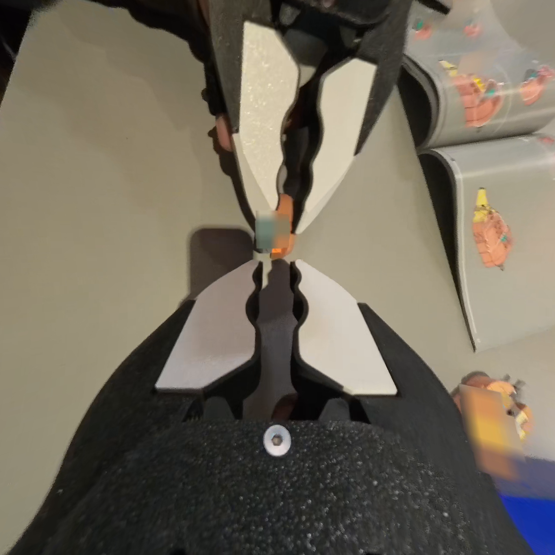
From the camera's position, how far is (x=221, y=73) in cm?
10.2

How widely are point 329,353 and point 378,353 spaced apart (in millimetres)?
16

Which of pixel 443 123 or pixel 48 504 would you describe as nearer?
pixel 48 504

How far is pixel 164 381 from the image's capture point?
65 millimetres

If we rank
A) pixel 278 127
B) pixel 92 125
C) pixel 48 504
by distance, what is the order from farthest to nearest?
pixel 92 125, pixel 278 127, pixel 48 504

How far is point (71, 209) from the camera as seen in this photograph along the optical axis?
166 mm

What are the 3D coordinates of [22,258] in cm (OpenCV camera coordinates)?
(-17.3, -1.3, 15.8)

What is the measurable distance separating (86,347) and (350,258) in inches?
7.98

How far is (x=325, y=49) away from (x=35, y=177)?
207 millimetres

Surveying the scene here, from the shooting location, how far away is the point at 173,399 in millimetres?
61

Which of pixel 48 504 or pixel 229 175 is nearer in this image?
pixel 48 504

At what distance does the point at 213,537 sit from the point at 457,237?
0.235 m

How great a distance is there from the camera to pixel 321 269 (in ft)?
0.619

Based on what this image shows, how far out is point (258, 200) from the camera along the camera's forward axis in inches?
5.21

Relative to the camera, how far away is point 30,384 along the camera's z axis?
0.493 feet

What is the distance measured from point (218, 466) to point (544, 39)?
18.37 inches

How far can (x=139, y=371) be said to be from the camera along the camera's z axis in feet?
0.219

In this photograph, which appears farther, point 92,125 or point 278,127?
point 92,125

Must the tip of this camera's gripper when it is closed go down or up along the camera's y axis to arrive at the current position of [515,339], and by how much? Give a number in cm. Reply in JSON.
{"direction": "down", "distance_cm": 6.3}

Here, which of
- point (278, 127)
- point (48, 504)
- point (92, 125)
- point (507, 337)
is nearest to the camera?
point (48, 504)

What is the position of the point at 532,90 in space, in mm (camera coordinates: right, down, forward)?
(214, -156, 195)

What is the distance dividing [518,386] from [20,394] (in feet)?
1.188

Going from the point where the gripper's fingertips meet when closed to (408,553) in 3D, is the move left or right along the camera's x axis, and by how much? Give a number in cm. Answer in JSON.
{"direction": "right", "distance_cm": 2.1}

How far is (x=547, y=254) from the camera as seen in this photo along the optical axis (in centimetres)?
21.2

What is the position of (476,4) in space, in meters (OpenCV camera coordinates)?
(0.204, -0.280, 0.238)

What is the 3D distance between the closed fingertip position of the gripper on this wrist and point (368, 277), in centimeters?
9.1

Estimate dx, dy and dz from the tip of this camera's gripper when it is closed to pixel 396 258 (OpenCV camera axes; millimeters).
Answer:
(102, -8, 54)
